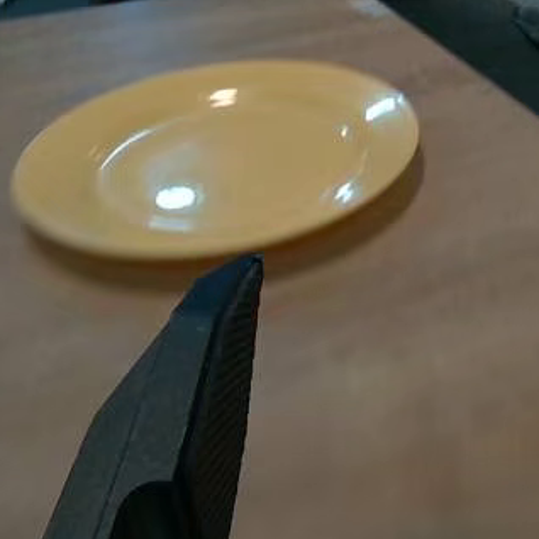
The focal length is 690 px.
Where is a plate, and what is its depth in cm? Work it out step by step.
Position in the image: (207, 188)
Edge pixels: (12, 185), (418, 134)
Size in pixels = √((418 - 12)² + (185 - 134)²) = 409 px
Real size ≈ 20.1 cm
Depth = focal length · real size / size in pixels = 690 · 20.1 / 409 = 33.9 cm
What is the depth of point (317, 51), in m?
0.504
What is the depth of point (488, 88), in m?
0.423
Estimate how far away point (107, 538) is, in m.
0.062
